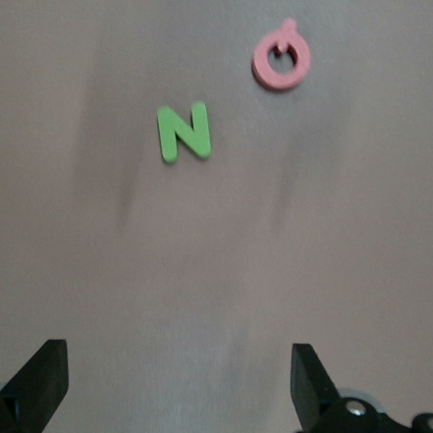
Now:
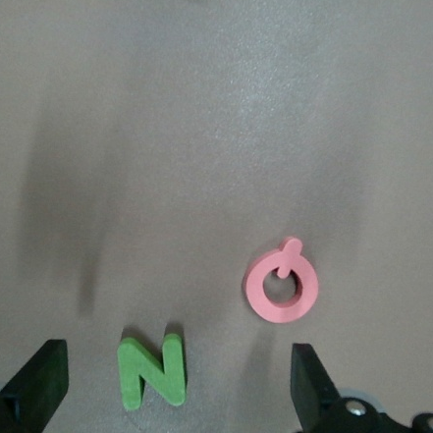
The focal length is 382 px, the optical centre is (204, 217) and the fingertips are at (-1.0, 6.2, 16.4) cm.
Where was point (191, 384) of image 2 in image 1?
[215, 134]
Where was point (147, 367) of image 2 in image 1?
[180, 125]
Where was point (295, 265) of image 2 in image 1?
[291, 40]
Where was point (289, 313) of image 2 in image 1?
[290, 79]
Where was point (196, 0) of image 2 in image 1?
out of view
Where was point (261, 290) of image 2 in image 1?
[266, 62]
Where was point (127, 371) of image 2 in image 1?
[165, 127]
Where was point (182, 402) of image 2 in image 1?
[208, 151]
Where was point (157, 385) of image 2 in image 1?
[188, 139]
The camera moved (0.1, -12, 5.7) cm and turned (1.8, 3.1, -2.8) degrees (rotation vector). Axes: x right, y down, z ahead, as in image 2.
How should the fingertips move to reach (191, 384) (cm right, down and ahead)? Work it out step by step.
In image 1: (215, 134)
Lens distortion: small
Without the rotation = (215, 134) rotated by (-1.8, -3.1, 2.8) degrees = (198, 147)
Disparity in y = 147 - 384 = -237 px
Pixels from centre = 147 - 217 = -70 px
Depth = (focal length * move down - pixels from centre * move ahead) / disparity = (382 * (-12) - (-70) * 5.7) / (-237) = (-4584 - (-399)) / (-237) = -4185 / (-237) = 17.7 cm
Right of the camera = (x - centre x) * depth / focal length = (191 - 204) * 17.7 / 382 = -0.6 cm
Down from the camera = (y - centre y) * depth / focal length = (384 - 217) * 17.7 / 382 = 7.7 cm
From the fingertips = (right, down, depth) - fingertips = (-0.6, 7.7, 17.7) - (-1.0, 6.2, 16.4) = (0.4, 1.5, 1.3) cm
If I closed now, would that point be between the fingertips? maybe
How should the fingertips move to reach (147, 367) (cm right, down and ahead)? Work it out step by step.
In image 1: (180, 125)
Lens distortion: small
Without the rotation = (180, 125) rotated by (-1.8, -3.1, 2.8) degrees = (164, 136)
Disparity in y = 136 - 367 = -231 px
Pixels from centre = 136 - 217 = -81 px
Depth = (focal length * move down - pixels from centre * move ahead) / disparity = (382 * (-12) - (-81) * 5.7) / (-231) = (-4584 - (-461.7)) / (-231) = -4122.3 / (-231) = 17.8 cm
Right of the camera = (x - centre x) * depth / focal length = (147 - 204) * 17.8 / 382 = -2.7 cm
Down from the camera = (y - centre y) * depth / focal length = (367 - 217) * 17.8 / 382 = 7.0 cm
From the fingertips = (right, down, depth) - fingertips = (-2.7, 7.0, 17.8) - (-1.0, 6.2, 16.4) = (-1.7, 0.8, 1.4) cm
If I closed now, would that point be between the fingertips? maybe
